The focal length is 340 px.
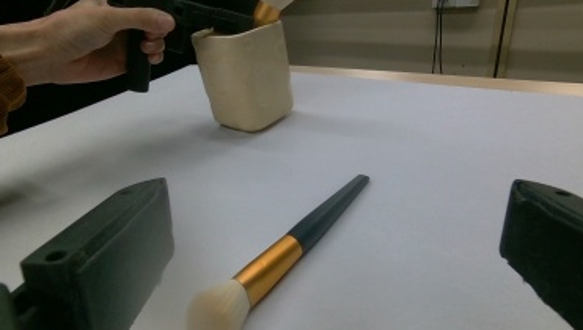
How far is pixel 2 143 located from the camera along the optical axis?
1.575 feet

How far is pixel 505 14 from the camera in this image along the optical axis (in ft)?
3.986

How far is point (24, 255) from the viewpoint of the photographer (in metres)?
0.265

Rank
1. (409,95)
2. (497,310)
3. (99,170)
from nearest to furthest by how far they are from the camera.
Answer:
(497,310)
(99,170)
(409,95)

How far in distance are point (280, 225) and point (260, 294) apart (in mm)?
66

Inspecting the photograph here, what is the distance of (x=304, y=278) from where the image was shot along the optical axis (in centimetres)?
20.6

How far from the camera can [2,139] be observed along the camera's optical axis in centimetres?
49.7

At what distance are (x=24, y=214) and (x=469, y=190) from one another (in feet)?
1.256

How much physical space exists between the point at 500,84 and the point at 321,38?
4.238ft

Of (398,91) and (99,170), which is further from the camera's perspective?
(398,91)

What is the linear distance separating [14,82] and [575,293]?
380 mm

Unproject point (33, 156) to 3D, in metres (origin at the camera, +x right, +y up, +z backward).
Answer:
(-0.316, 0.011, -0.428)

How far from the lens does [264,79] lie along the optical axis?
1.211 ft

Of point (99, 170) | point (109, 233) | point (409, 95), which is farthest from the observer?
point (409, 95)

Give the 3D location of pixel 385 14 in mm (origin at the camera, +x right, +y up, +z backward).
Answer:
(399, 633, -1426)

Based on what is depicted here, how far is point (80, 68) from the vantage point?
342 mm

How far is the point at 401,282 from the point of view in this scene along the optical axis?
0.633 ft

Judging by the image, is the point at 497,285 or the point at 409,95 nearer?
the point at 497,285

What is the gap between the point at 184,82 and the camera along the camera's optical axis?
0.620m

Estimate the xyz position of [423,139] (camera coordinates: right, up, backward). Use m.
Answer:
(0.128, 0.025, -0.325)

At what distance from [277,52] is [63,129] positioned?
1.109ft

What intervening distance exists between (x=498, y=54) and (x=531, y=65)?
12.3cm

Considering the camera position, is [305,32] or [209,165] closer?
[209,165]
